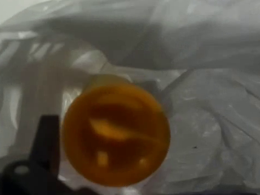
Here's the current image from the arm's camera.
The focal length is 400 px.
How wide must the gripper open to fit around the orange-lidded tub near [116, 135]? No need to be exact.
Around 51 mm.
